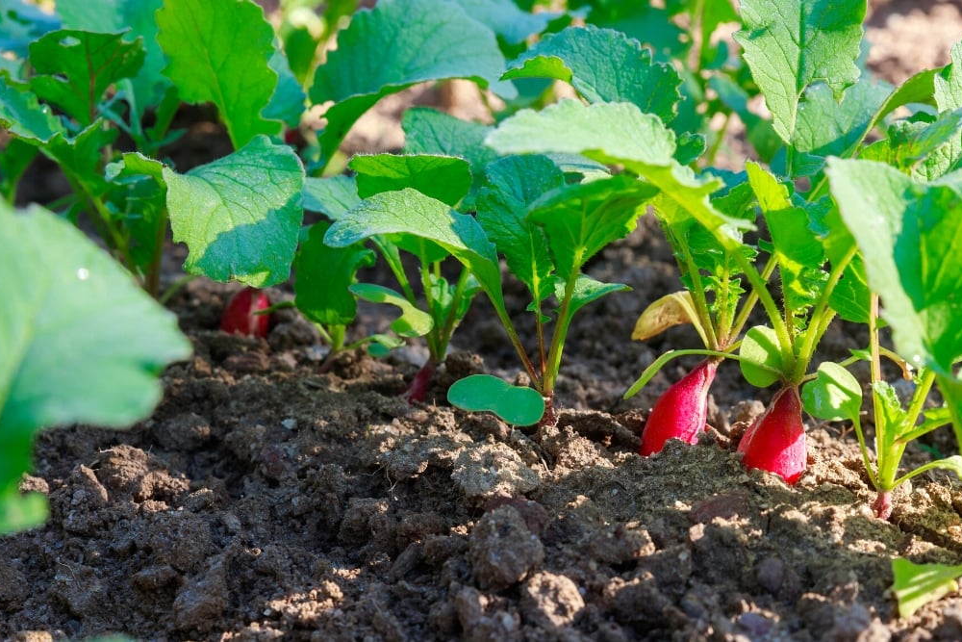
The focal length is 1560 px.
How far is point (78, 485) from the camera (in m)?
0.53
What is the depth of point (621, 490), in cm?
51.2
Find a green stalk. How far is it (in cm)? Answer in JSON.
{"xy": [876, 400], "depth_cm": 48.4}
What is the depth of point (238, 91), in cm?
60.6
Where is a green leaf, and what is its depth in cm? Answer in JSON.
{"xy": [629, 152], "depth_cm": 43.4}
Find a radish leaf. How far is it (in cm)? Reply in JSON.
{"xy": [924, 261], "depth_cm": 43.8}
